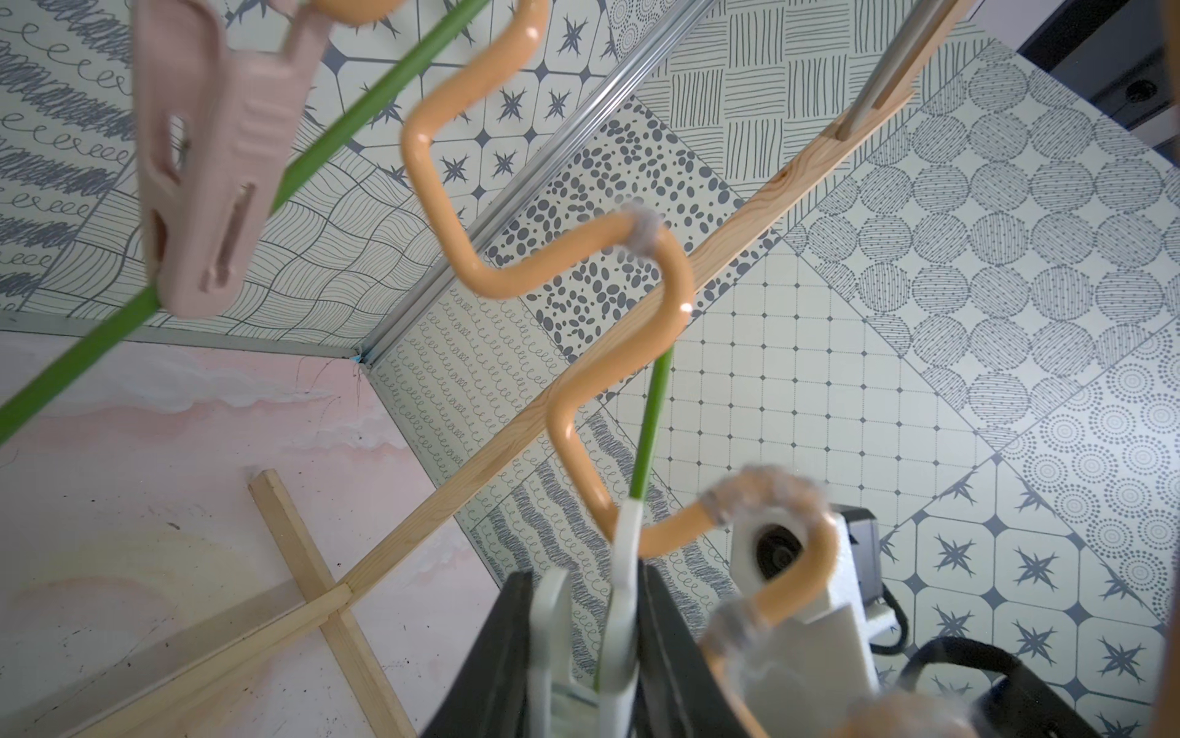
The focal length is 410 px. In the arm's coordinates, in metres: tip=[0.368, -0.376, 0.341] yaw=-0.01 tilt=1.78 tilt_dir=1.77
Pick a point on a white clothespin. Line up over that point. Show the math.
White clothespin: pixel (622, 575)
Going straight down, the gripper lands at: (582, 593)
Gap right in the image ≈ -0.002 m
Gap up in the image ≈ -0.009 m (measured parallel to the ground, though from here the point appears above the landing spot)
Image right, in the arm's axes = (cos(yaw), sin(yaw)) = (cos(-0.01), sin(-0.01)) = (1.000, -0.010)
Image up, in the arm's axes = (-sin(yaw), cos(yaw)) = (0.010, 1.000)
Move = gap right · image right + gap up · image up = -0.002 · (1.000, -0.010) + (-0.009) · (0.010, 1.000) = (-0.002, -0.009) m
New position = tip + move = (0.368, -0.376) + (-0.002, -0.009) = (0.366, -0.385) m
Distance to move = √((-0.002)² + (-0.009)²) = 0.009 m
Lined up to begin with (within 0.02 m)? 0.009 < 0.02, so yes
